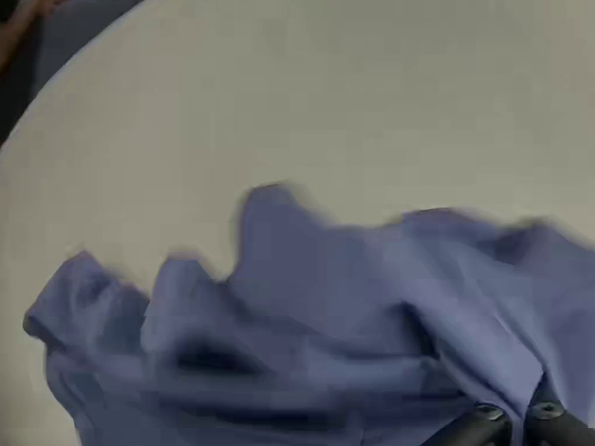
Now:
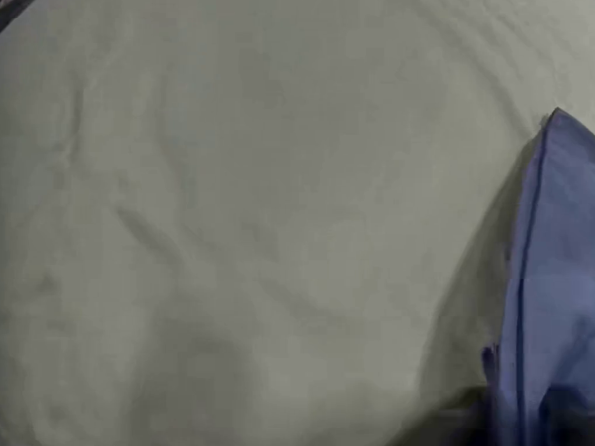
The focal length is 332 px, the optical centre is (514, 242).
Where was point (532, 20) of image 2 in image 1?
out of view
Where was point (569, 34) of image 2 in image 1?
out of view
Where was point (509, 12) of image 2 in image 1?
out of view
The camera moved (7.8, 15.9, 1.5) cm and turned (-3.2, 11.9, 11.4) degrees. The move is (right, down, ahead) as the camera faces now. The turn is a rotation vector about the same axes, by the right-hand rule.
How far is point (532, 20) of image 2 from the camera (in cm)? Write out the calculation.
Same point in image 1: out of view, so can't triangulate
Estimated depth ≈ 33.2 cm
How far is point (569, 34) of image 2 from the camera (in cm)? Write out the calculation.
Same point in image 1: out of view, so can't triangulate
Estimated depth ≈ 36.4 cm
